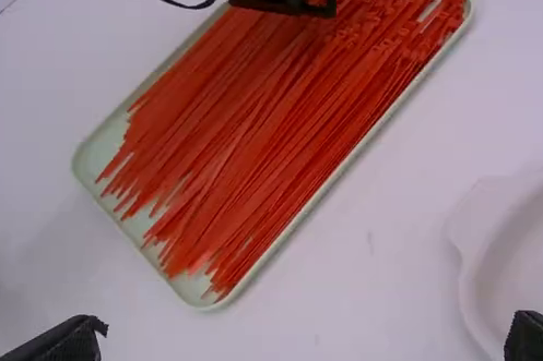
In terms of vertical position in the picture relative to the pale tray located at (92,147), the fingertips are further down.
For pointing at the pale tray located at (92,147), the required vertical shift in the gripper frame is down.
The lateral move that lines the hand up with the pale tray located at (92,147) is 22.9 cm left.
